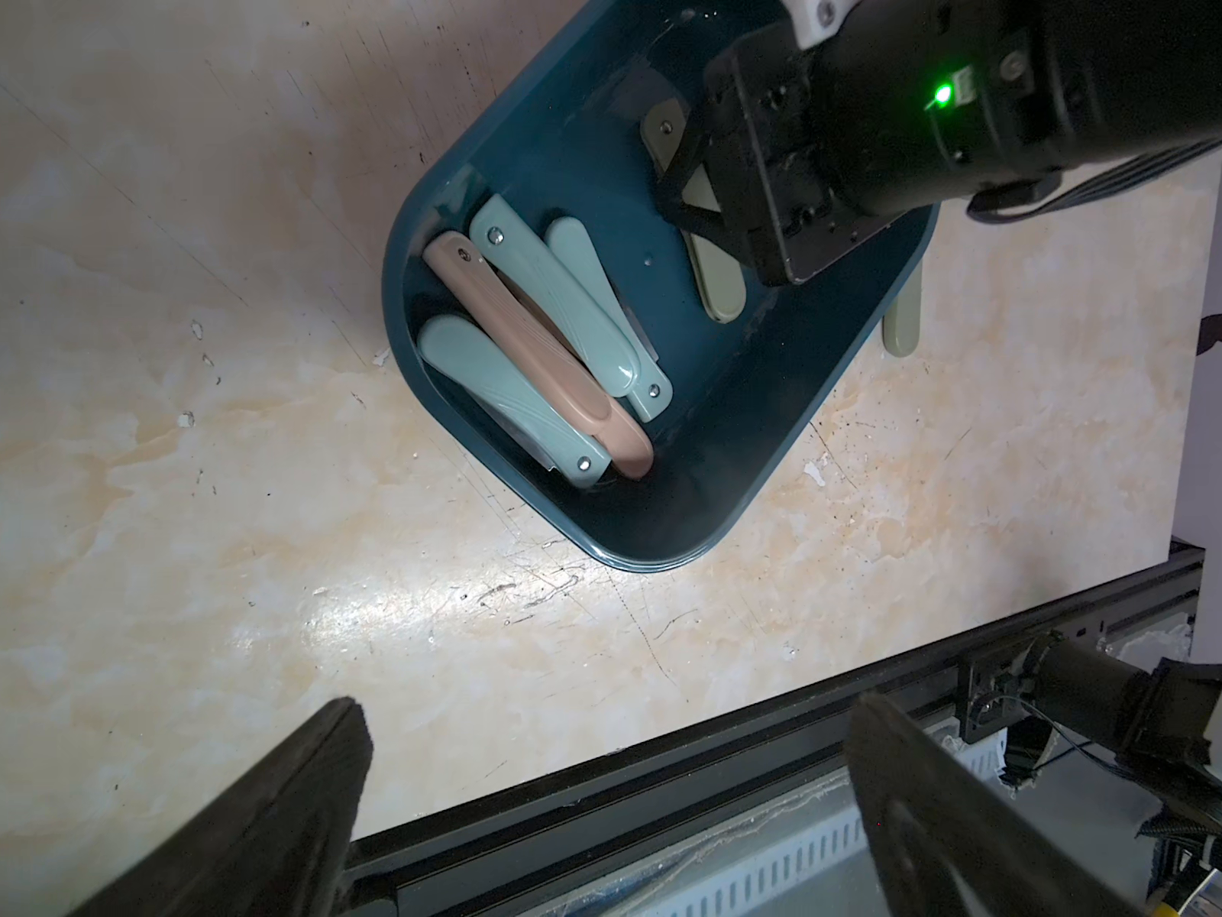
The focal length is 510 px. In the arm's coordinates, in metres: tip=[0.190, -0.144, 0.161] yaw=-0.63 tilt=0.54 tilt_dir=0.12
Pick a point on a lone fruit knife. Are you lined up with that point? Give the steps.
Lone fruit knife: pixel (714, 273)
Going straight down, the gripper lands at: (465, 530)
Gap right in the image ~ 0.121 m
Gap up in the image ~ 0.111 m
Image right, in the arm's axes = (cos(yaw), sin(yaw)) = (cos(-0.63), sin(-0.63)) = (0.808, -0.589)
Image up, in the arm's axes = (-sin(yaw), cos(yaw)) = (0.589, 0.808)
Move = gap right * image right + gap up * image up = 0.121 * (0.808, -0.589) + 0.111 * (0.589, 0.808) = (0.163, 0.018) m
Target = tip + move = (0.190, -0.144) + (0.163, 0.018) = (0.353, -0.126) m
Distance to move = sqrt(0.163**2 + 0.018**2) = 0.164 m
Lined up (within 0.02 m)? 0.164 >= 0.02, so no
